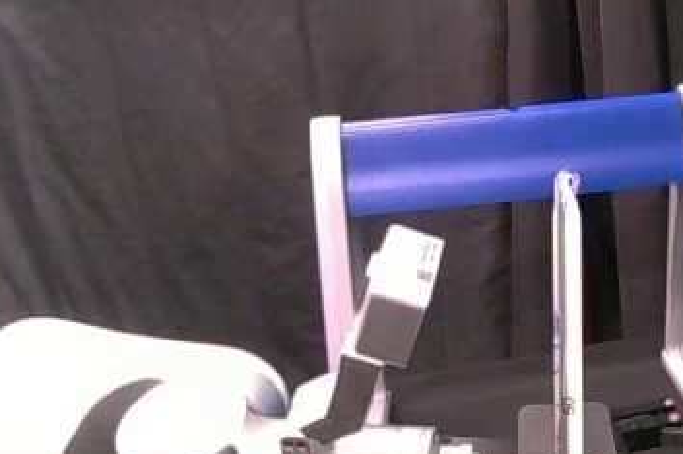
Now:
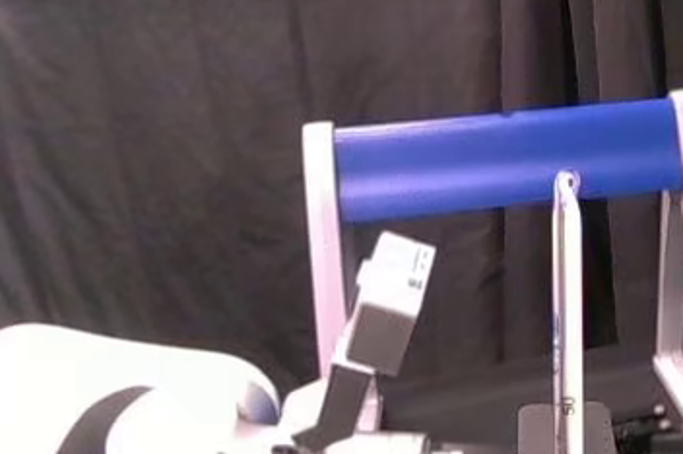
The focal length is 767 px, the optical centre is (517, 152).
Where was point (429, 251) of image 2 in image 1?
[439, 243]
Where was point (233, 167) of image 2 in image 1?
[241, 164]
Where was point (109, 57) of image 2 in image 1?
[117, 54]
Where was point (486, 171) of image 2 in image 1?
[493, 166]
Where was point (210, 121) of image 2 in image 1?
[218, 117]
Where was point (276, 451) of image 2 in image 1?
[285, 443]
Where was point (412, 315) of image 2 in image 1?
[421, 307]
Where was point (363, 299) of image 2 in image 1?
[373, 291]
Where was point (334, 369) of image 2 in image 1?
[343, 361]
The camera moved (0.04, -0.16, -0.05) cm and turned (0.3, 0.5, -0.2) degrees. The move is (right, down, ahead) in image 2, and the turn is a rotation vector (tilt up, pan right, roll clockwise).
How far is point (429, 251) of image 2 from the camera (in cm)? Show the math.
In image 1: (439, 243)
Lens distortion: small
Corrected for the turn = (439, 243) rotated by (-0.3, -0.5, 0.2) degrees = (432, 247)
Shift in y = 247 − 251 = -4 px, too small to triangulate
Depth by eye ≈ 31.4 cm
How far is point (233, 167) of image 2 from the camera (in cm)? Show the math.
In image 1: (241, 164)
Lens distortion: small
Corrected for the turn = (241, 164) rotated by (-0.3, -0.5, 0.2) degrees = (233, 167)
Shift in x = 233 − 233 = 0 px, too small to triangulate
Depth by eye ≈ 128.3 cm
